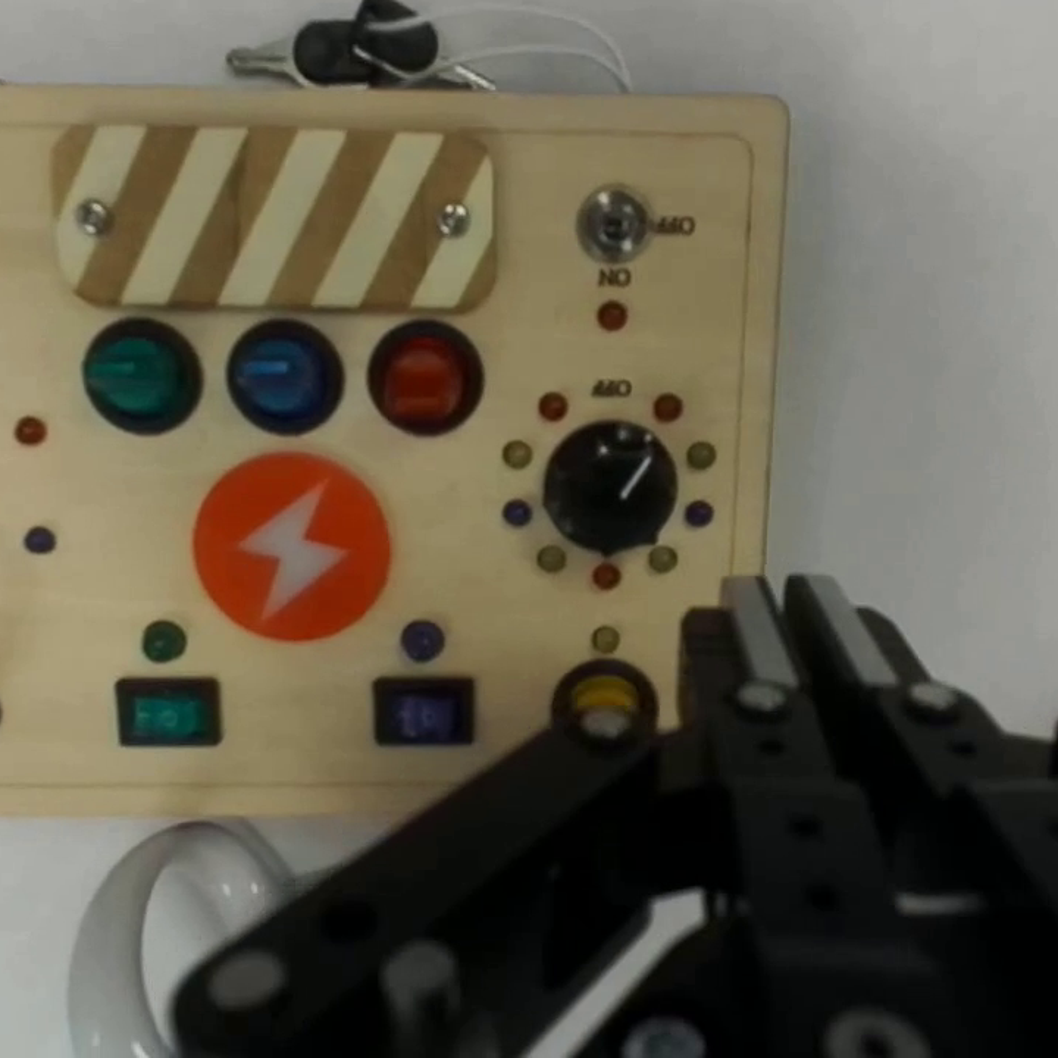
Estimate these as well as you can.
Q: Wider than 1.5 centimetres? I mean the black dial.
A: yep
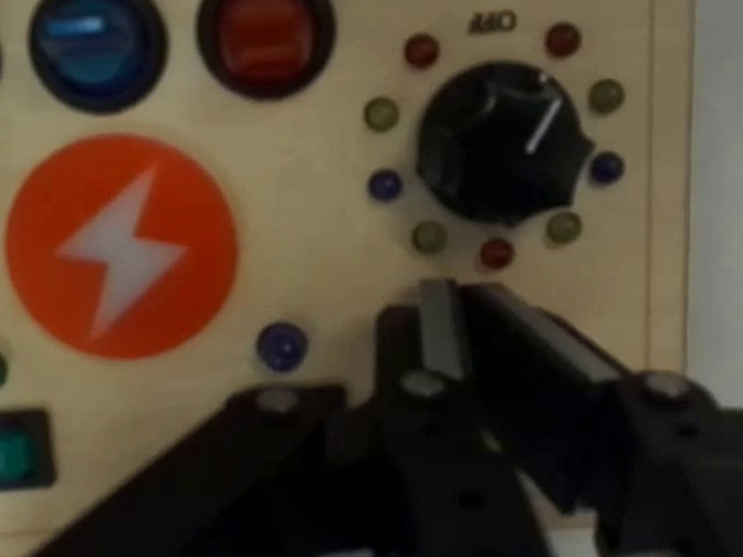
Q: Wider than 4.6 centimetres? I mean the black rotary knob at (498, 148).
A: nope
